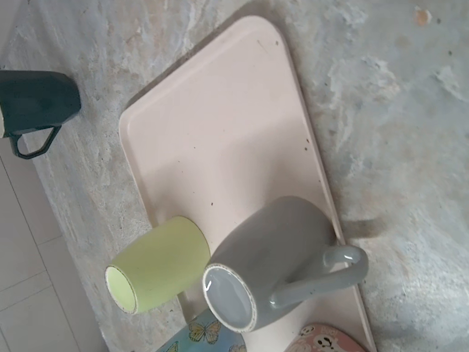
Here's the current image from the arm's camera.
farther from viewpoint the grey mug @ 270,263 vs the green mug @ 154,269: the green mug
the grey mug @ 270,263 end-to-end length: 11.7 centimeters
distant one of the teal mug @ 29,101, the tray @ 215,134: the teal mug
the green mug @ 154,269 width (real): 7.5 centimeters
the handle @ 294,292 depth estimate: 21.2 centimeters
